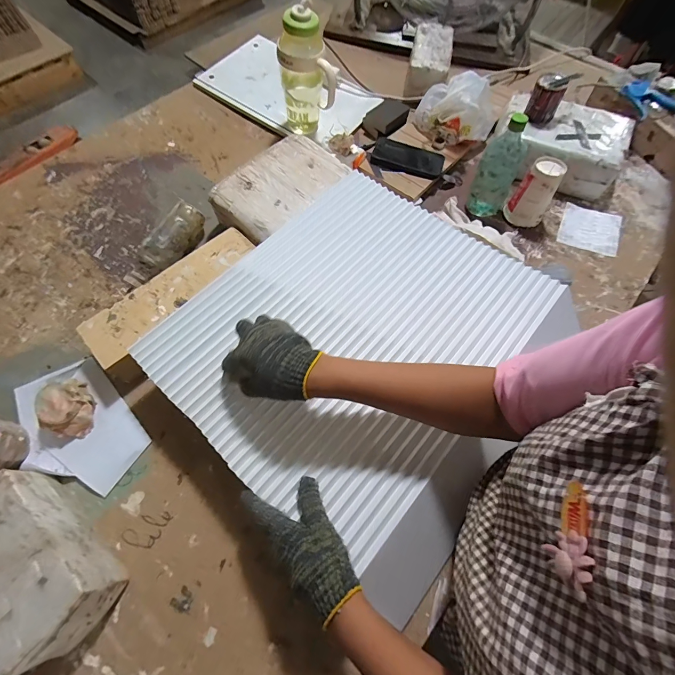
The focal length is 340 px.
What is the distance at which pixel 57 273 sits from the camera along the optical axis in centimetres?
71.5

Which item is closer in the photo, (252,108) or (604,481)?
(604,481)

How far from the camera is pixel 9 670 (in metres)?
0.380

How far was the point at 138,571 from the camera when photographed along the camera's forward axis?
49.7 centimetres

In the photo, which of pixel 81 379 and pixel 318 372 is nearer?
pixel 318 372

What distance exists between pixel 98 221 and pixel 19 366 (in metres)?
0.342

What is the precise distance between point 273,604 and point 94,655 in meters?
0.241

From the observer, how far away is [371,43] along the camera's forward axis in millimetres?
1067

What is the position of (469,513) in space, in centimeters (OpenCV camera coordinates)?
(16.1, 21.4, 41.9)

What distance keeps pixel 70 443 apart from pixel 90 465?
0.193 feet

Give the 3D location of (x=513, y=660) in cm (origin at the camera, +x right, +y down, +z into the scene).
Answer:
(11.5, 21.1, 22.5)

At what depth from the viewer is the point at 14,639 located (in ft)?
1.284

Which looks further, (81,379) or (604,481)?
(81,379)

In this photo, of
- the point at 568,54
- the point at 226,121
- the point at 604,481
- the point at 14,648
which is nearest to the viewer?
the point at 604,481

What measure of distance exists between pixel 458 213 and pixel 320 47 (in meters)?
0.456

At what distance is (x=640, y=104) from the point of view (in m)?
0.835

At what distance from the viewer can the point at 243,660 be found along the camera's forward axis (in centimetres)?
44.8

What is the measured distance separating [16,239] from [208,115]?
0.545 meters

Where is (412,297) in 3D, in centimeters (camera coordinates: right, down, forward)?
(13.0, -7.0, 59.5)

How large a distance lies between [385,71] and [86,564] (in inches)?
53.44

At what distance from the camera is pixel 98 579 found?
0.441 meters

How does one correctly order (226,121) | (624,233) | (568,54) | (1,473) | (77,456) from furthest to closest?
1. (568,54)
2. (226,121)
3. (624,233)
4. (77,456)
5. (1,473)

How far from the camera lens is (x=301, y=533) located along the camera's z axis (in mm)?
391
